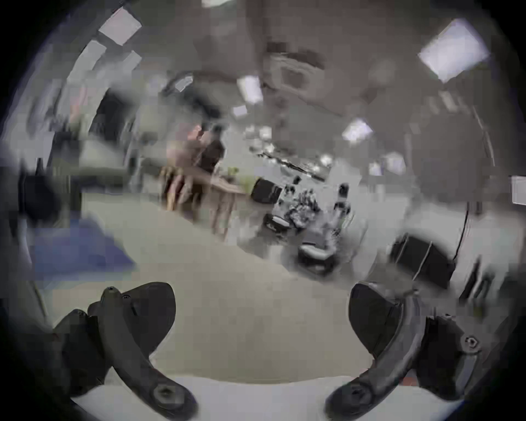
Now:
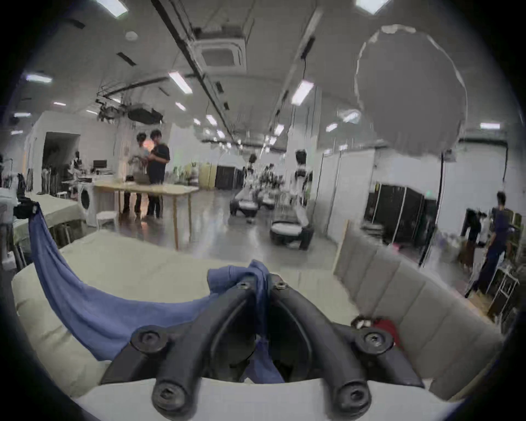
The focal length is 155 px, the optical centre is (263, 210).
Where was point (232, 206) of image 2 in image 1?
[267, 217]
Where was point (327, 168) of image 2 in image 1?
[361, 207]
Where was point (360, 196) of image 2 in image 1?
[389, 239]
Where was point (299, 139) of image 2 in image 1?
[343, 174]
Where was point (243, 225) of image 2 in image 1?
[272, 238]
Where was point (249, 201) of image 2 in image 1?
[281, 218]
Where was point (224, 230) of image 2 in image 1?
[251, 237]
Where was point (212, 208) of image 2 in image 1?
[245, 215]
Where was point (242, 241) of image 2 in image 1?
[268, 252]
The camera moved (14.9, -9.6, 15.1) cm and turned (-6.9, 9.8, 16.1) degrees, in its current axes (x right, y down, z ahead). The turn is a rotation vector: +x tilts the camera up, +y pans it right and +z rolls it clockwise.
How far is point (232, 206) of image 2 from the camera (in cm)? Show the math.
In image 1: (267, 217)
Lens distortion: small
With the camera's turn undone = (267, 217) rotated by (6.9, -9.8, -16.1) degrees = (240, 201)
Shift in x = 240 − 232 = 8 px, too small to triangulate
Depth by eye ≈ 369.6 cm
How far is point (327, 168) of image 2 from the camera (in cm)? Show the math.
In image 1: (361, 207)
Lens distortion: too large to triangulate
Depth by eye ≈ 345.8 cm
